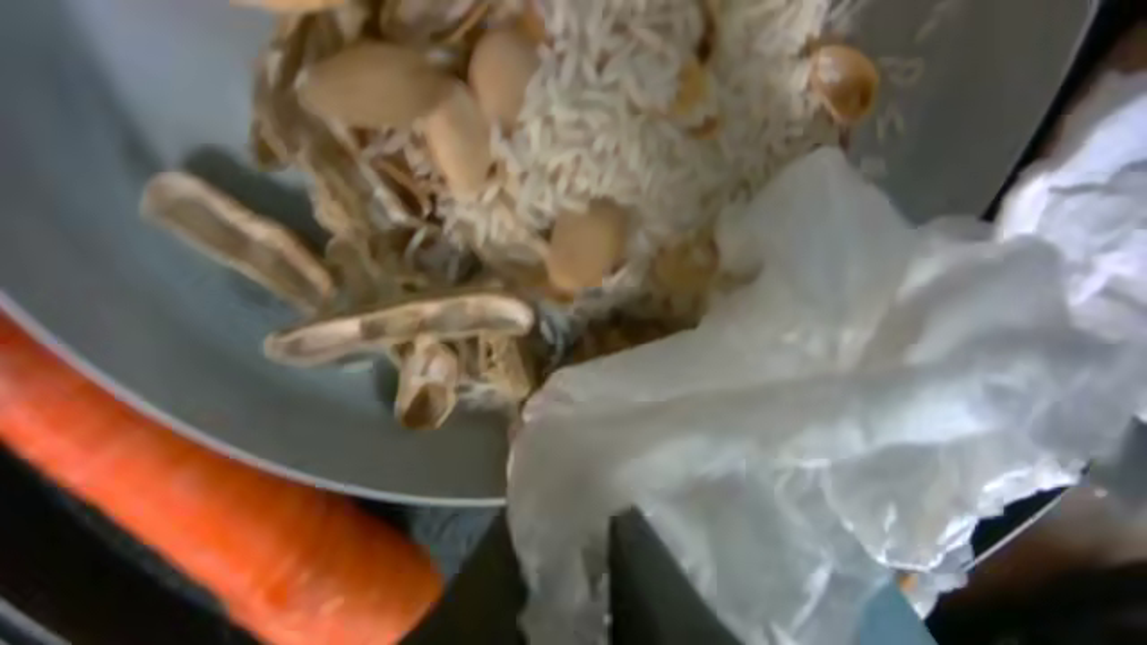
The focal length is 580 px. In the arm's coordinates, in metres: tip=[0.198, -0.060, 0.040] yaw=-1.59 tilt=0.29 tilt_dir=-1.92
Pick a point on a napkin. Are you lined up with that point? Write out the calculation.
Napkin: at (809, 395)
Spot straight below the gripper: (522, 401)
Error right in the image ≈ 0.042 m
Error up in the image ≈ 0.020 m
Image right, in the arm's axes = (cos(yaw), sin(yaw)) = (cos(-1.59), sin(-1.59)) = (-0.019, -1.000)
Image up, in the arm's axes = (-sin(yaw), cos(yaw)) = (1.000, -0.019)
Move = error right × image right + error up × image up = 0.042 × (-0.019, -1.000) + 0.020 × (1.000, -0.019) = (0.019, -0.042) m
New position = tip + move = (0.198, -0.060) + (0.019, -0.042) = (0.217, -0.102) m
Distance to move = √(0.019² + (-0.042)²) = 0.046 m
Lined up (within 0.02 m)? 0.046 ≥ 0.02, so no
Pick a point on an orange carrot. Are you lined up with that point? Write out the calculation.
Orange carrot: at (217, 520)
Spot straight below the gripper: (522, 401)
Error right in the image ≈ -0.066 m
Error up in the image ≈ -0.022 m
Image right, in the arm's axes = (cos(yaw), sin(yaw)) = (cos(-1.59), sin(-1.59)) = (-0.019, -1.000)
Image up, in the arm's axes = (-sin(yaw), cos(yaw)) = (1.000, -0.019)
Move = error right × image right + error up × image up = -0.066 × (-0.019, -1.000) + (-0.022) × (1.000, -0.019) = (-0.021, 0.066) m
New position = tip + move = (0.198, -0.060) + (-0.021, 0.066) = (0.177, 0.006) m
Distance to move = √((-0.021)² + 0.066²) = 0.069 m
Lined up (within 0.02 m)? 0.069 ≥ 0.02, so no
